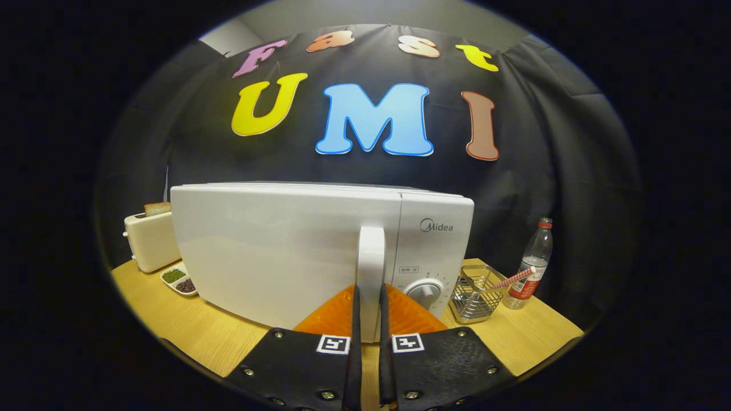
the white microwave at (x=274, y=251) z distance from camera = 0.148 m
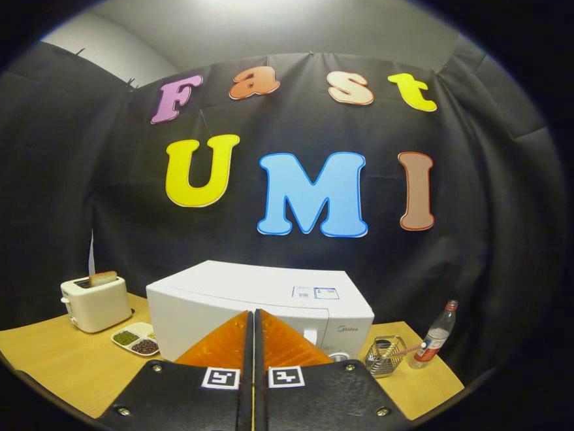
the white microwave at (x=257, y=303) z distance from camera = 0.309 m
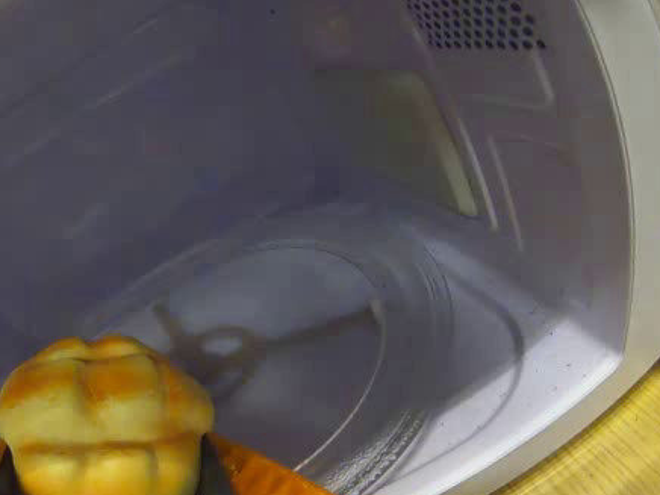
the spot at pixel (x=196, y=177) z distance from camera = 0.304 m
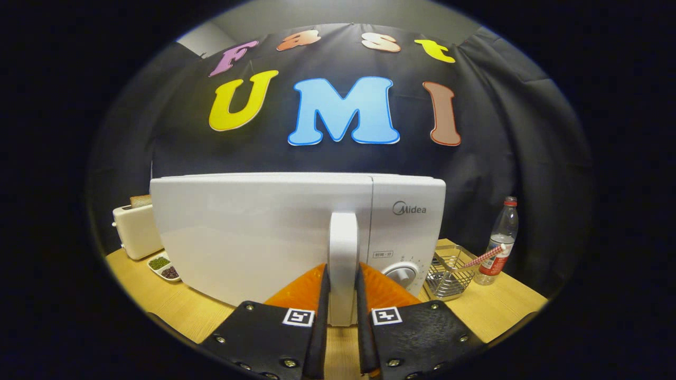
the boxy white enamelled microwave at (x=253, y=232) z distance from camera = 0.136 m
